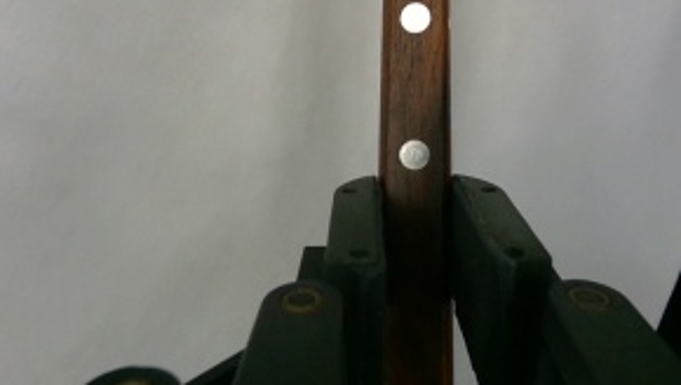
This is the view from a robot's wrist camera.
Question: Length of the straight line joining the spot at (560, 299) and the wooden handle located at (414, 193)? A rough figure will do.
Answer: 3 centimeters.

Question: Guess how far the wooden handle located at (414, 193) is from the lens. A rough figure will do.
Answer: 9 centimeters.

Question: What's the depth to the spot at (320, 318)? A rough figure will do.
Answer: 6 centimeters.

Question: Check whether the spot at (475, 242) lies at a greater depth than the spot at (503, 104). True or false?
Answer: False.

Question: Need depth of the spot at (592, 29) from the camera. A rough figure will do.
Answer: 14 centimeters.

